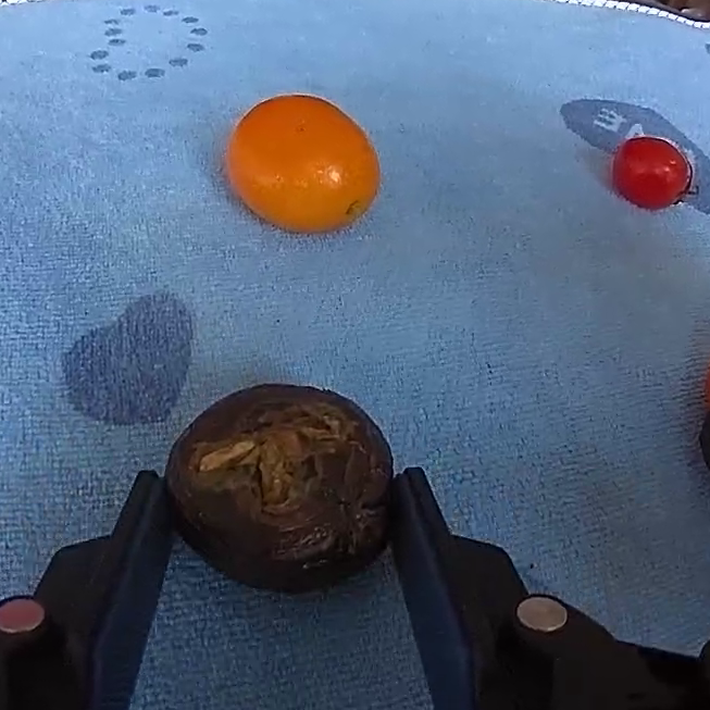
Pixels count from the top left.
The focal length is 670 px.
Q: Turning the picture 90 degrees anticlockwise into portrait, which half would hold the red tomato at (652, 175), the top or bottom? Format: JSON
A: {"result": "top"}
Q: If you listed the objects in the order a Hebrew reader scans a line, which comes last, the orange at (301, 165) or the red tomato at (652, 175)? Format: JSON
A: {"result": "the orange"}
